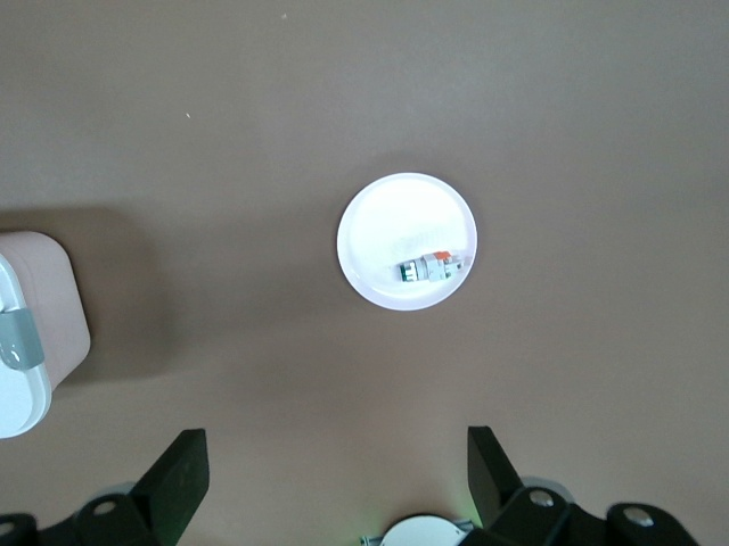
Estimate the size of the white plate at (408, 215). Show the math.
Real size ≈ 18.5 cm
Edges: (337, 241), (476, 241)
Size in the image = 476 - 337 = 139 px
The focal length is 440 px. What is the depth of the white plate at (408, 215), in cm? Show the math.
Depth = focal length · real size / size in the image = 440 · 18.5 / 139 = 58.6 cm
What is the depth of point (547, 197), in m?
0.59
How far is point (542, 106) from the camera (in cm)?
55.6
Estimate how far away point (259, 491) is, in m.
0.70
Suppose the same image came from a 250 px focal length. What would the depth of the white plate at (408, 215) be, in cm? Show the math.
Depth = focal length · real size / size in the image = 250 · 18.5 / 139 = 33.3 cm
